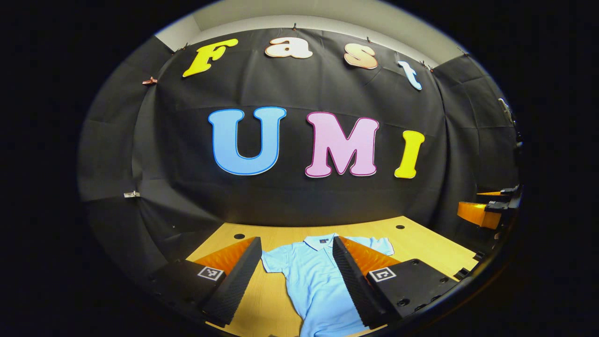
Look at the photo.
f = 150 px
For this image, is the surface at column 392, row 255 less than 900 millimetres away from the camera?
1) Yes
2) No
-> 1) Yes
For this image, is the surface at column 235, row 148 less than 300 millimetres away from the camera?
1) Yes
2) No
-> 2) No
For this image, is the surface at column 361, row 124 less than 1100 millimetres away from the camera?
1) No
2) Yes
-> 2) Yes
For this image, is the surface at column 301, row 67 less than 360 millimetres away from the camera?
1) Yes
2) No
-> 2) No
